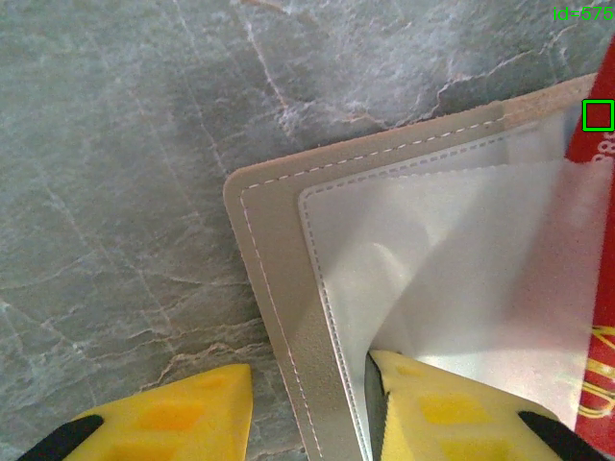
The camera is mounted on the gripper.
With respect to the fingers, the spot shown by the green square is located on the right.
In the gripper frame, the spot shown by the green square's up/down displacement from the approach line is 5.8 cm up.
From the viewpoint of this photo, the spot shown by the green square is 8.8 cm away.
